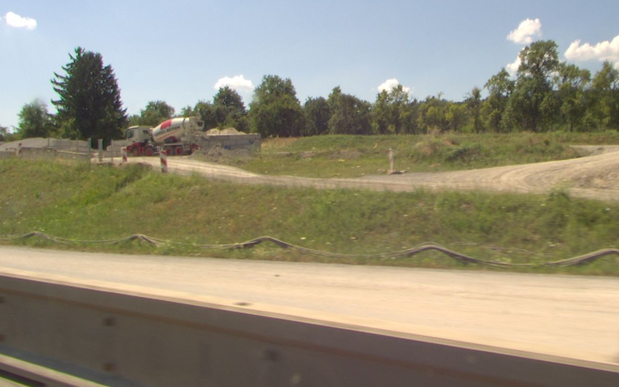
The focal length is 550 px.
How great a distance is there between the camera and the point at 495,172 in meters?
25.3

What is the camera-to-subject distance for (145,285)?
906 centimetres

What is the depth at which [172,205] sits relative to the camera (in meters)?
22.1

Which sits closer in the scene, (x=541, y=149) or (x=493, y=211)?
(x=493, y=211)

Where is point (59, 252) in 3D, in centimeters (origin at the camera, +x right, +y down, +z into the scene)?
(-611, 140, 1446)

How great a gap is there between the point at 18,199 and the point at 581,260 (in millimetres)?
27292

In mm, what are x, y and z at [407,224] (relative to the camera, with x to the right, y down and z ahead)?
(2855, 848, 15601)

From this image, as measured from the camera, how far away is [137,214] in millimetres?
21551

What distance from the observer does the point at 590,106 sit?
69.4 metres

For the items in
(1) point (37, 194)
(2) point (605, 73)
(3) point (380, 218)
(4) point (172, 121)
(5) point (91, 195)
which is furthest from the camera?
(2) point (605, 73)

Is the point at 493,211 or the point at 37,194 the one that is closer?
the point at 493,211

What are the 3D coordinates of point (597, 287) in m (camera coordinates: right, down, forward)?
(4.50, 1.41, 8.09)

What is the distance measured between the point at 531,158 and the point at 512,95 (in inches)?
1905

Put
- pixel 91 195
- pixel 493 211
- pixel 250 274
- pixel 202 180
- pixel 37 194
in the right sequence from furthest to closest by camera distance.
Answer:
pixel 37 194
pixel 91 195
pixel 202 180
pixel 493 211
pixel 250 274

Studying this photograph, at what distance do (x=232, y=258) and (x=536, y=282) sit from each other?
722 centimetres

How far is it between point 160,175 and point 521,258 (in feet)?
57.9

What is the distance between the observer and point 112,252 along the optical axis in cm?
1524

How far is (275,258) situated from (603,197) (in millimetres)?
10487

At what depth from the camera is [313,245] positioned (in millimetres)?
15399

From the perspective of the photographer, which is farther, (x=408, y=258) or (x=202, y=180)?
(x=202, y=180)

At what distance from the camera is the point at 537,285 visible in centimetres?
846

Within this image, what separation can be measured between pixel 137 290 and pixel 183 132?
49809 mm

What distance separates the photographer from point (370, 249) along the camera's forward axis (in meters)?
14.5
